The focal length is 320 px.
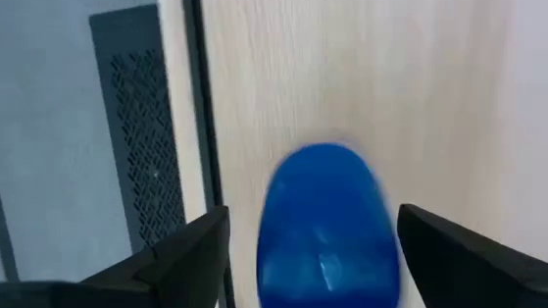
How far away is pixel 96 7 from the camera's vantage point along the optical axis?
1107 mm

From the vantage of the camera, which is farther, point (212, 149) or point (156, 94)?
point (156, 94)

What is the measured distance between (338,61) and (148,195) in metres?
0.471

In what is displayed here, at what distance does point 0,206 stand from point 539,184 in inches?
68.69

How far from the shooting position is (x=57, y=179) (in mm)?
1248

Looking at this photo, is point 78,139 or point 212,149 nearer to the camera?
point 212,149

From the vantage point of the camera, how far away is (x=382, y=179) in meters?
0.159

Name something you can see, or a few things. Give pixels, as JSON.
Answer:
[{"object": "blue-lid bottle", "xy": [329, 241]}]

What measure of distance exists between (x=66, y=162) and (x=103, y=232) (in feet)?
0.995

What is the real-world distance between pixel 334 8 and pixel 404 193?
0.097 m

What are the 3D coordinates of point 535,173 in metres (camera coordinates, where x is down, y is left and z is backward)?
(0.009, -0.124, -0.144)

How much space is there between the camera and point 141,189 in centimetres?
54.3

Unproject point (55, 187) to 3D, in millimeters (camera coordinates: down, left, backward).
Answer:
(133, 854, -1256)

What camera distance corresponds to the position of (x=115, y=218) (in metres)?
1.204

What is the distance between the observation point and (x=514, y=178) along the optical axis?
146 millimetres

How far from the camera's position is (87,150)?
1196 mm

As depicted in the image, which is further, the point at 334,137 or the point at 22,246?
the point at 22,246

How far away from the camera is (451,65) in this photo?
146 mm
